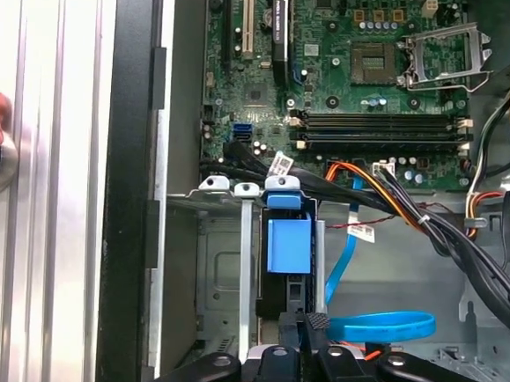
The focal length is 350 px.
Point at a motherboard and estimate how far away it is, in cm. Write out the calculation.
Pixel: (352, 59)
Opposite edges: (204, 77), (462, 86)
Size in pixels = sqrt((462 - 204)^2 + (86 - 77)^2) = 258 px
Physical size: about 23.2 cm
Depth = focal length * physical size / size in pixels = 350 * 23.2 / 258 = 31.5 cm
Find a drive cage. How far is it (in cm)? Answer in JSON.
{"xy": [247, 270], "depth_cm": 17.5}
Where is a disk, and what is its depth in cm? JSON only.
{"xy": [288, 245], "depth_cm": 17.3}
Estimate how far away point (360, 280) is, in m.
0.325
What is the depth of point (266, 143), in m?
0.319
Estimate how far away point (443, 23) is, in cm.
32.6
